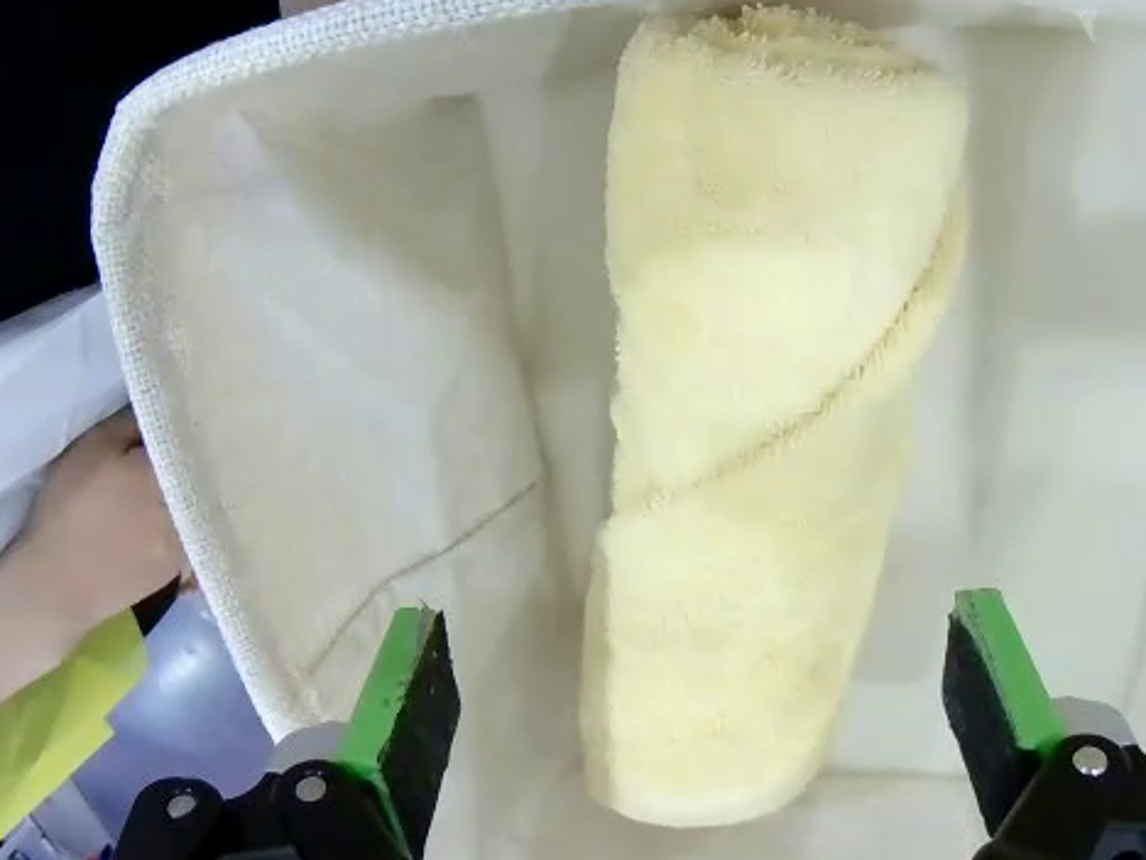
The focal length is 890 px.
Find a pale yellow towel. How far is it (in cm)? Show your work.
Position in the image: (762, 410)
Endpoints: (611, 406), (911, 432)
Span in pixels = sqrt((911 - 611)^2 + (432 - 406)^2) = 301 px
Real span ≈ 6.7 cm
Distance from the camera = focal length * real span / span in pixels = 890 * 6.7 / 301 = 19.8 cm
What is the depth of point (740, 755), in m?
0.22
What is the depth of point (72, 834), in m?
2.63
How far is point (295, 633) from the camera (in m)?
0.18
